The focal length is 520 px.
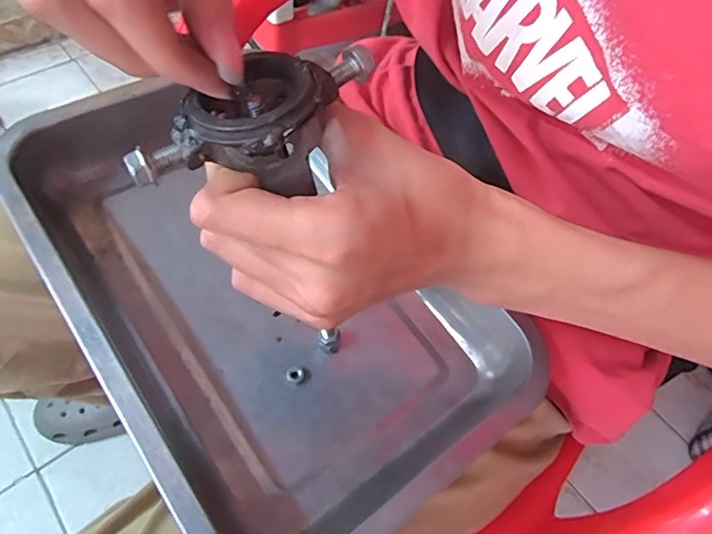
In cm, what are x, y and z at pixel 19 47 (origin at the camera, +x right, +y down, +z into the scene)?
(-77.8, -50.7, 120.4)

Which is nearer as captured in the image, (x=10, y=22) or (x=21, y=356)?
(x=21, y=356)

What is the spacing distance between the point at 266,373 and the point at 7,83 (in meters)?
1.24

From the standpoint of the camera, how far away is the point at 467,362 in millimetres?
332

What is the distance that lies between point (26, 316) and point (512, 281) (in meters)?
0.30

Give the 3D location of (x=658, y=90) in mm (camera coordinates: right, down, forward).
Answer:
(120, -70, 206)

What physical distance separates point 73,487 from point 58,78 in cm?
91.9

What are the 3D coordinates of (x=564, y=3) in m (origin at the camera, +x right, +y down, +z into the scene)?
(0.094, -0.119, 0.234)

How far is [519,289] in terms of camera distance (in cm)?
22.7

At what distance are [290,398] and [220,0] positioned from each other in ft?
0.68

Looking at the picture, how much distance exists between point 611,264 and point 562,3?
121 millimetres

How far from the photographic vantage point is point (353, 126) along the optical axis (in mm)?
203

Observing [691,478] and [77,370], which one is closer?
[691,478]

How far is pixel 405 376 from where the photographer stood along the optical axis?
32.1 centimetres

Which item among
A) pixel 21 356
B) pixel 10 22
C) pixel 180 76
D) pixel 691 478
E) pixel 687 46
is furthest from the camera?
pixel 10 22

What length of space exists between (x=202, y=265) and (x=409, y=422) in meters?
0.16

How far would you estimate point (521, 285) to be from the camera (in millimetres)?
226

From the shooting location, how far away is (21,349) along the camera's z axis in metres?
0.36

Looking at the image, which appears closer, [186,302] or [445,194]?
[445,194]

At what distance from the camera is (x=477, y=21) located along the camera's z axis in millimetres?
265

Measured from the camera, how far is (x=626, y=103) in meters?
0.22

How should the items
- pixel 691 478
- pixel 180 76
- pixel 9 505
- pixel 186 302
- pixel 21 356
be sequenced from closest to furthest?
pixel 180 76 < pixel 691 478 < pixel 186 302 < pixel 21 356 < pixel 9 505

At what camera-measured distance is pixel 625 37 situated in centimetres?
20.6
